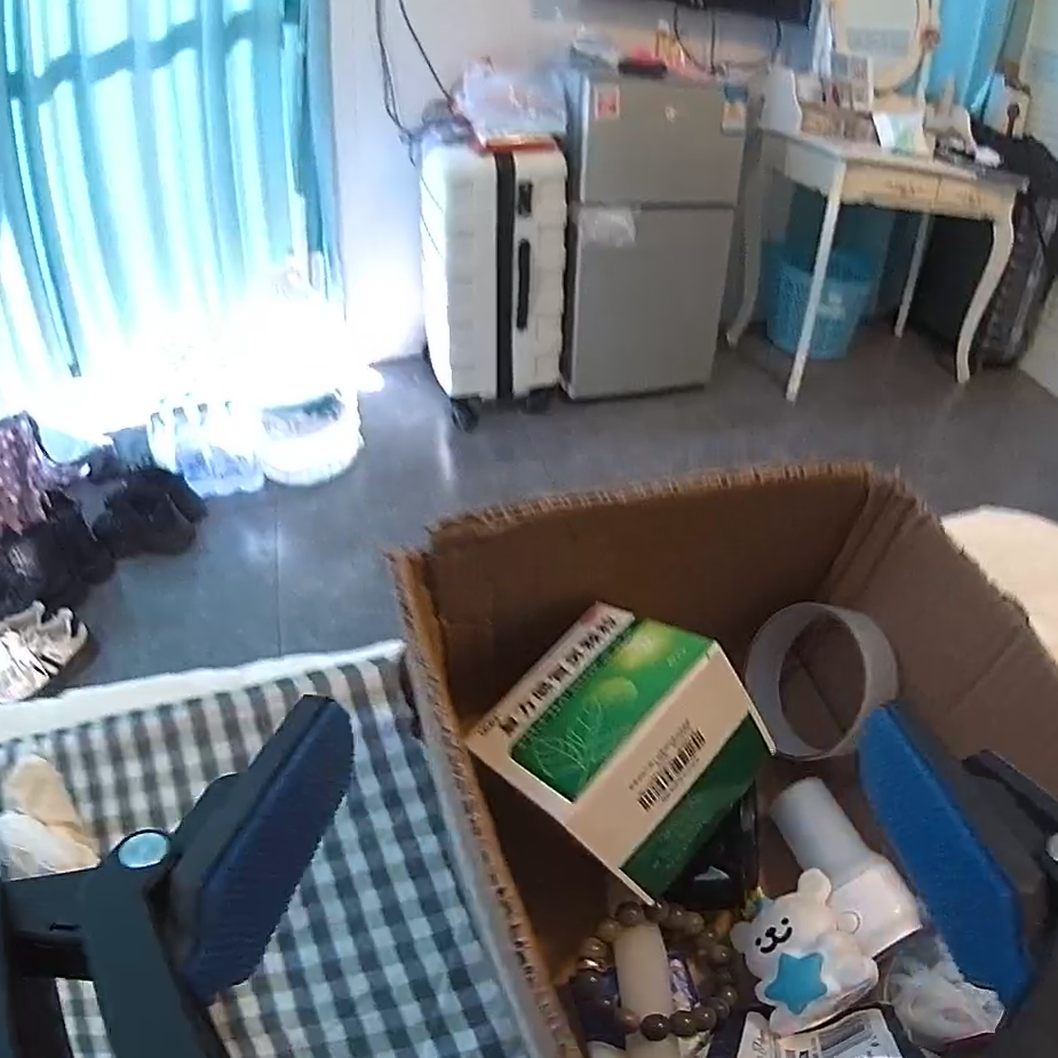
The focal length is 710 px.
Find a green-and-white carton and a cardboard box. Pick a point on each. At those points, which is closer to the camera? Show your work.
Green-and-white carton: at (635, 738), depth ≈ 24.6 cm
Cardboard box: at (705, 557), depth ≈ 32.6 cm
Depths: 24.6 < 32.6
Closer to the camera: green-and-white carton
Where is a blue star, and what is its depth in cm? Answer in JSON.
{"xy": [794, 986], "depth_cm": 23.1}
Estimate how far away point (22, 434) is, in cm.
122.0
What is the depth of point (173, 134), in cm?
134.8
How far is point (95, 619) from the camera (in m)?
1.096
